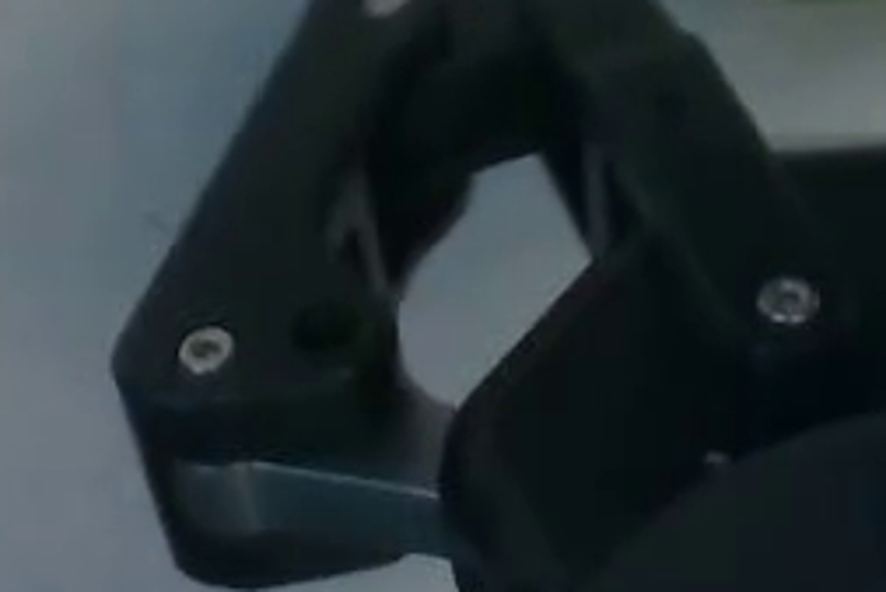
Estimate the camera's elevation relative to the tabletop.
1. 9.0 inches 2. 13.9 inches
1
